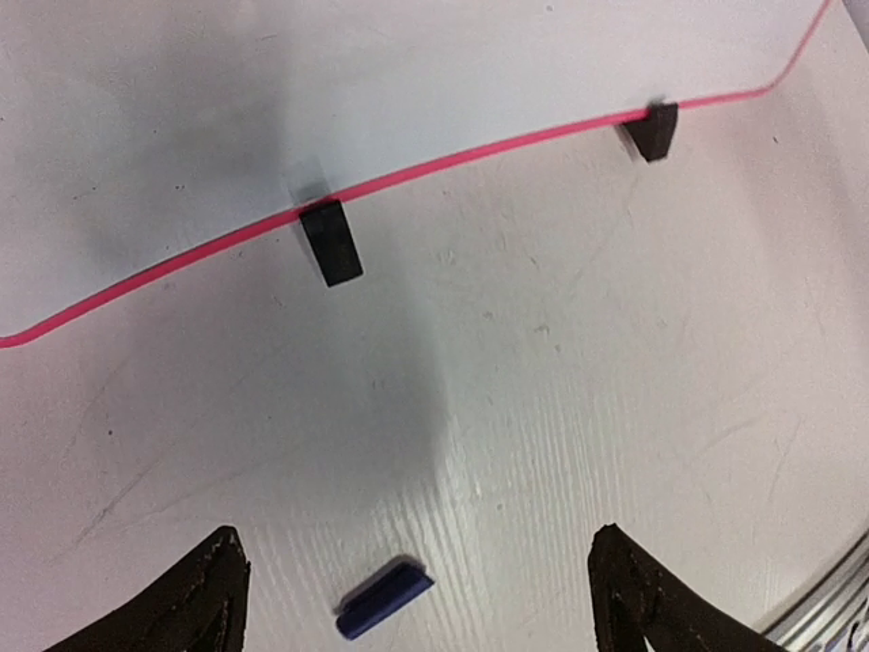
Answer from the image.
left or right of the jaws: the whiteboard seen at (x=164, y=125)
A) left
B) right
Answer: A
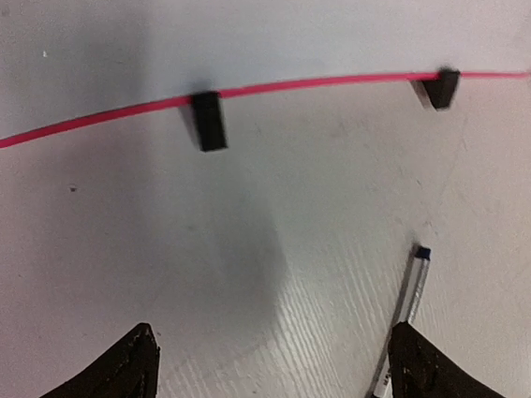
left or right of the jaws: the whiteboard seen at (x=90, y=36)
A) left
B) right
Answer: A
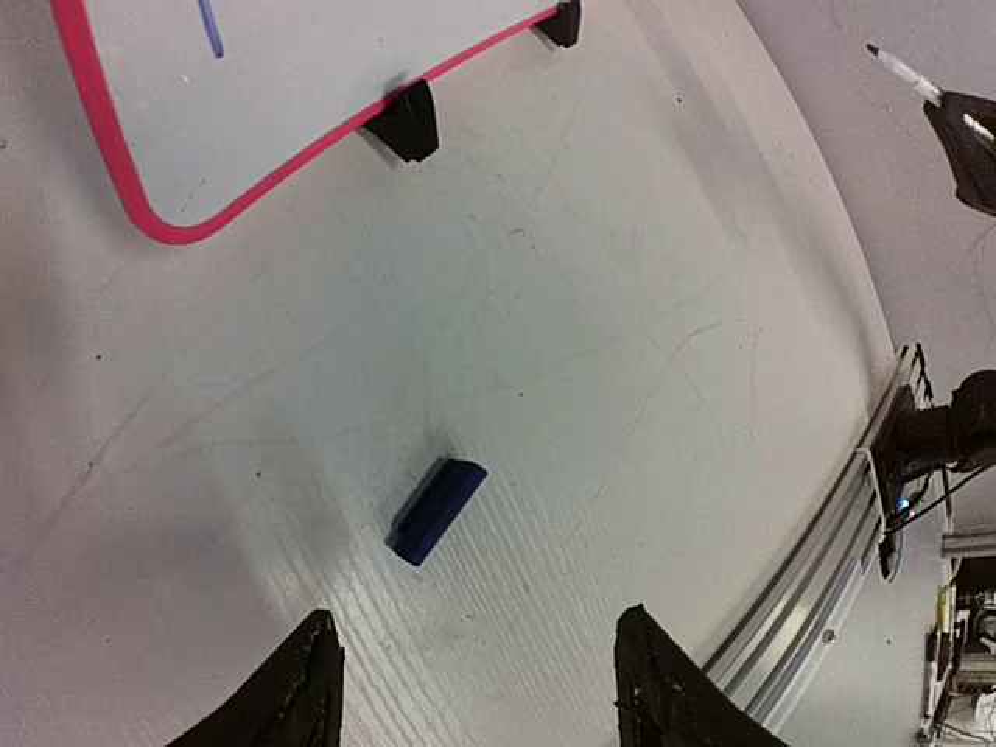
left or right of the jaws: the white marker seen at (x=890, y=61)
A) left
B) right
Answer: B
